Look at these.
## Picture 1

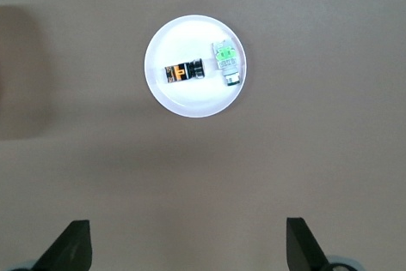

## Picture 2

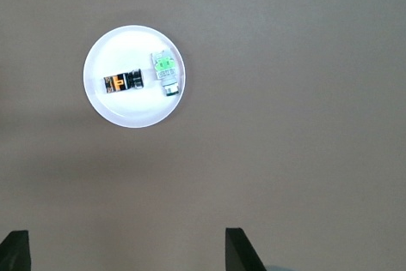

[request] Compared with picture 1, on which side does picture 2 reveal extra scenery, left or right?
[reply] right
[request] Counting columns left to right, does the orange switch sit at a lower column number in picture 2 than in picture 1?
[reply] yes
